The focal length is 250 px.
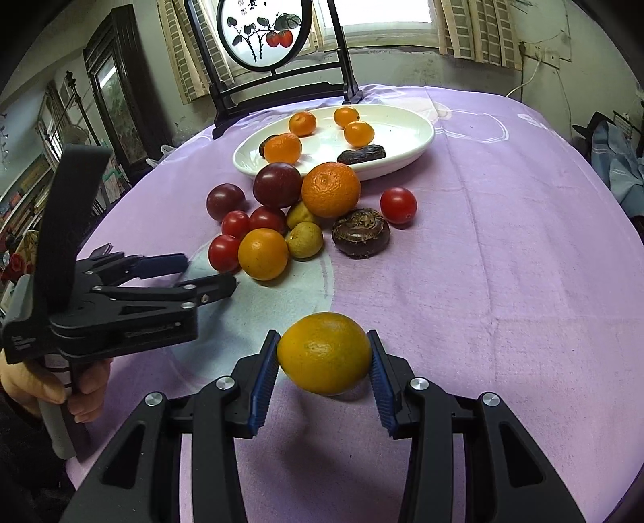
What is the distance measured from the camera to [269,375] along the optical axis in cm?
9.0

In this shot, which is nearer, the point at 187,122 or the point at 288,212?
the point at 288,212

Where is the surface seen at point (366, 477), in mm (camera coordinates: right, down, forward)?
(21, 98, 88)

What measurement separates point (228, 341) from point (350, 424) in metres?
0.095

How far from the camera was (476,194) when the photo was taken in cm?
19.2

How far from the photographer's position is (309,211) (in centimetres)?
19.0

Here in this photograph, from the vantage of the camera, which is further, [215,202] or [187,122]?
[187,122]

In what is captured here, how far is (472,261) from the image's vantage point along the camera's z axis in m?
0.152

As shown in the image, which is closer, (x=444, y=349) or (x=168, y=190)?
(x=444, y=349)

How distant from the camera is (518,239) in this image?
0.151 m

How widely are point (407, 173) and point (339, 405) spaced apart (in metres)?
0.223

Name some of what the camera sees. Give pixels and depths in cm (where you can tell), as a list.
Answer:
- yellow-orange citrus fruit [324,354]: 9.0 cm
- round painted screen [264,34]
- purple cloth [502,241]: 15.4 cm

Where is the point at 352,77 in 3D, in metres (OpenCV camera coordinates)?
(0.061, -0.416, 0.400)

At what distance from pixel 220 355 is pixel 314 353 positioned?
8.9cm

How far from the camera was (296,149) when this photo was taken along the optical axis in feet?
0.843

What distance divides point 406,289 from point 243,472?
0.148 m

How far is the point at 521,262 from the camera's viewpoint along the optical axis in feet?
0.455

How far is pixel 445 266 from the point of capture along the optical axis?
0.512 ft
